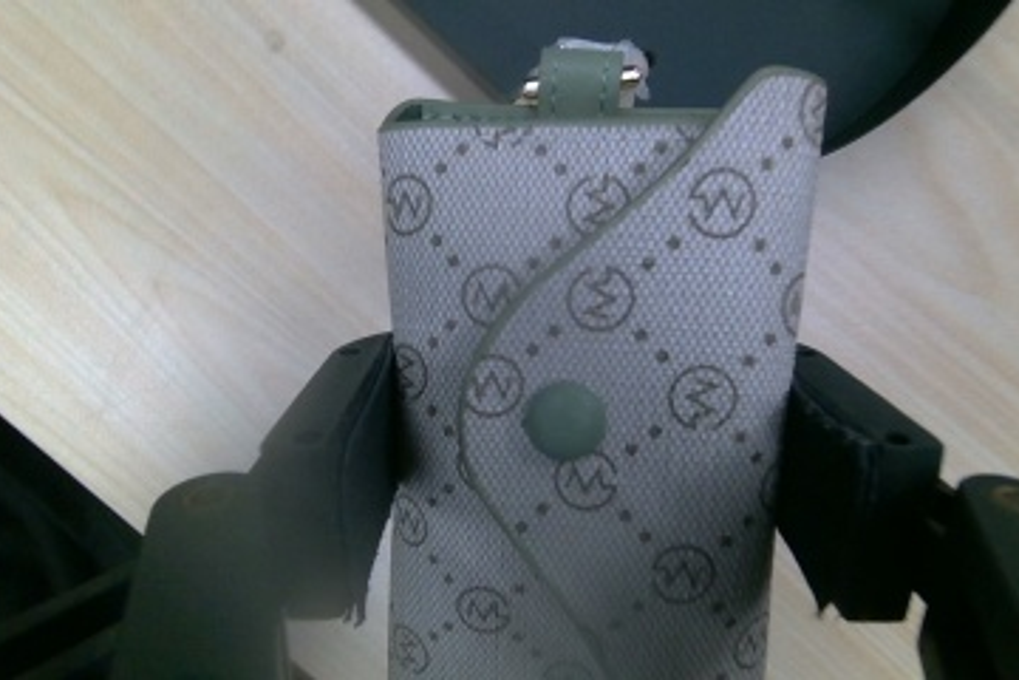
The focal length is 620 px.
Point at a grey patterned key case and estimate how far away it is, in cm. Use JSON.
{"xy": [595, 239], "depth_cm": 7.1}
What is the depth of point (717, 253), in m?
0.070
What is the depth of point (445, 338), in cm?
7.7
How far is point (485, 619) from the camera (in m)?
0.083
